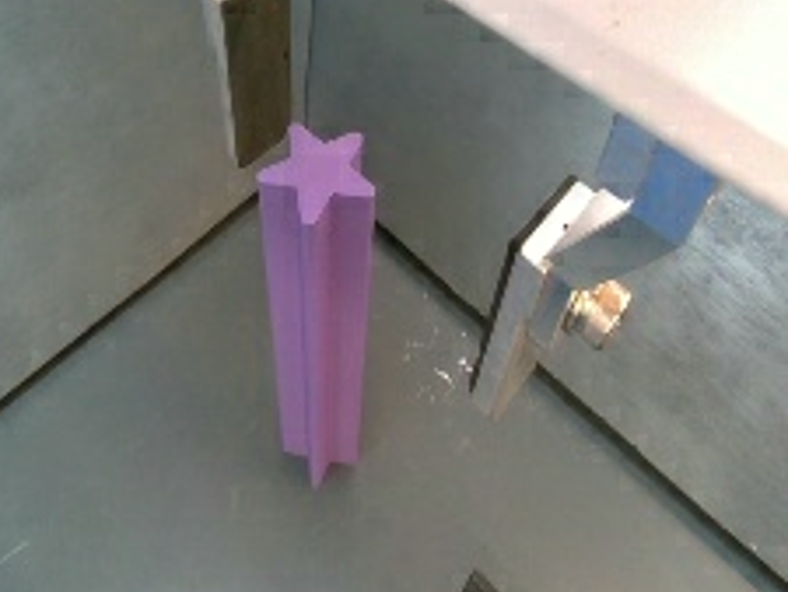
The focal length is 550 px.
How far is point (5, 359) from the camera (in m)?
0.33
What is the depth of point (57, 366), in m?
0.35
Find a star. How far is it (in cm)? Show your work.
Location: (320, 169)
Endpoints: (273, 186), (363, 148)
Span in pixels = √((363 - 273)² + (186 - 148)²) = 98 px
True span ≈ 3.7 cm
Depth = focal length · true span / span in pixels = 550 · 3.7 / 98 = 20.8 cm
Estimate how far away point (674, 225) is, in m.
0.09
